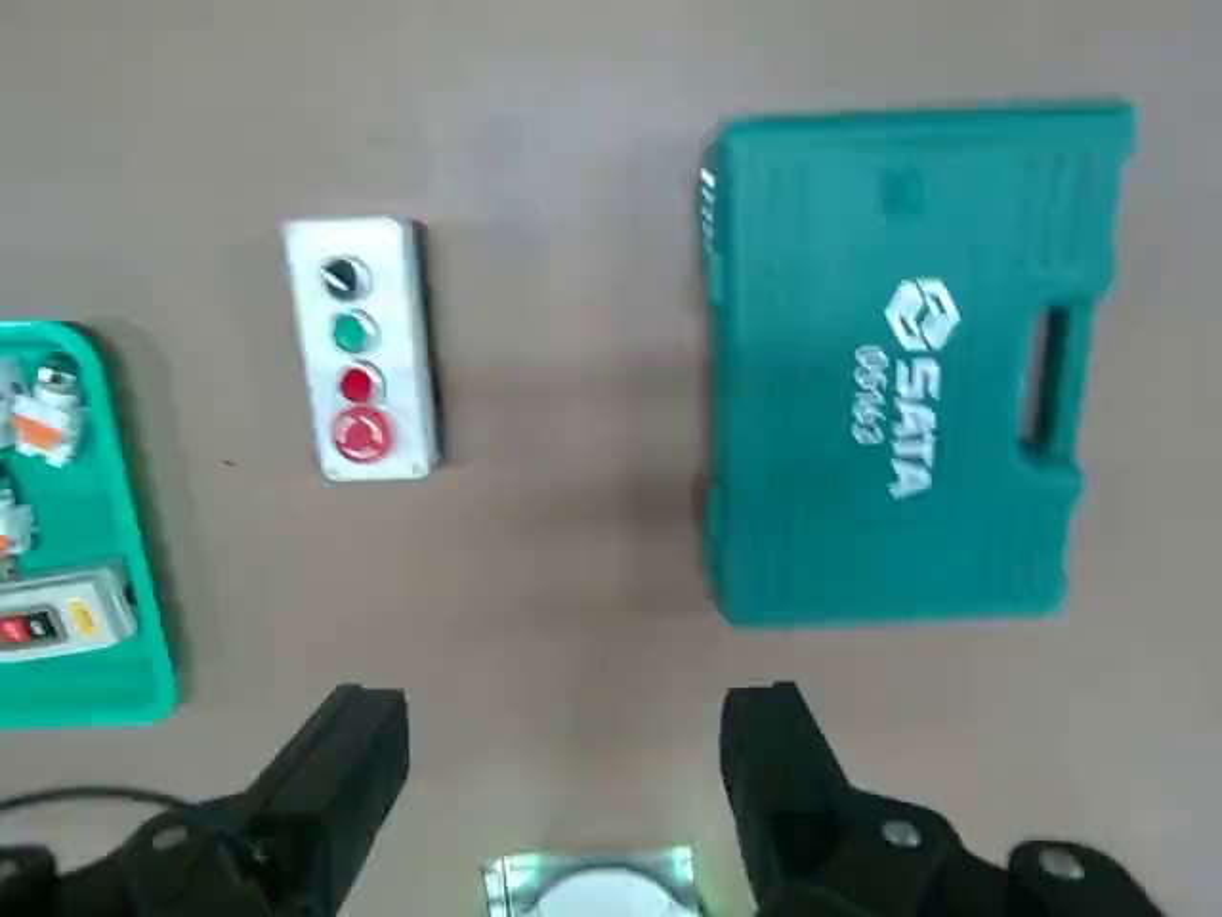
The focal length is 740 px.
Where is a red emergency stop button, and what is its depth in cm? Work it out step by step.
Pixel: (363, 434)
Endpoints: (333, 434), (392, 434)
Span in pixels = 392 - 333 = 59 px
Actual span ≈ 3.8 cm
Depth = focal length × actual span / span in pixels = 740 × 3.8 / 59 = 47.7 cm
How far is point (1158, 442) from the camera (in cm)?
57.0
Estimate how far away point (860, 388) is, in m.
0.484
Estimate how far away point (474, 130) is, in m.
0.503
